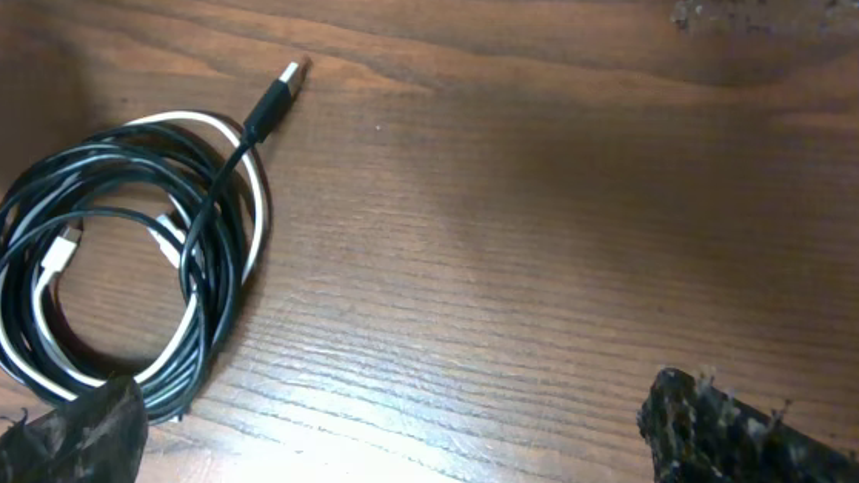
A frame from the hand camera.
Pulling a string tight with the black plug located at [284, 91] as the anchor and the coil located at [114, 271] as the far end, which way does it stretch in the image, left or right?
Left

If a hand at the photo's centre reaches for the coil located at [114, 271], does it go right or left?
Left

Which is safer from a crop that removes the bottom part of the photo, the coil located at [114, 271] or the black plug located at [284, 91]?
The black plug

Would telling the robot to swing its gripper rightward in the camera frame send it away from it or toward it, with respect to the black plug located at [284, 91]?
Away from it

